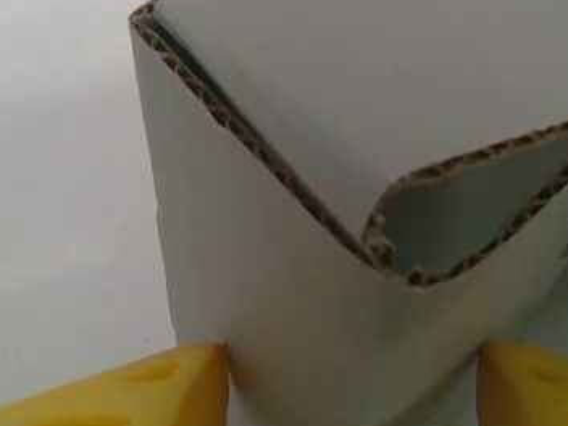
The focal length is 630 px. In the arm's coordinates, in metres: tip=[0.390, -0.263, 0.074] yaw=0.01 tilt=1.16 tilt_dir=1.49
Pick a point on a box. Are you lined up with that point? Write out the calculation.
Box: pixel (389, 139)
Going straight down, the gripper lands at: (341, 375)
Error right in the image ≈ -0.006 m, after correcting for the viewing angle (in raw pixels, the point is right of the landing spot)
Error up in the image ≈ 0.004 m
Image right, in the arm's axes = (cos(yaw), sin(yaw)) = (cos(0.01), sin(0.01)) = (1.000, 0.010)
Image up, in the arm's axes = (-sin(yaw), cos(yaw)) = (-0.010, 1.000)
Move = error right × image right + error up × image up = -0.006 × (1.000, 0.010) + 0.004 × (-0.010, 1.000) = (-0.006, 0.004) m
Target = tip + move = (0.390, -0.263) + (-0.006, 0.004) = (0.384, -0.259) m
Length of the move = √((-0.006)² + 0.004²) = 0.007 m
Lined up (within 0.02 m)? 0.007 < 0.02, so yes
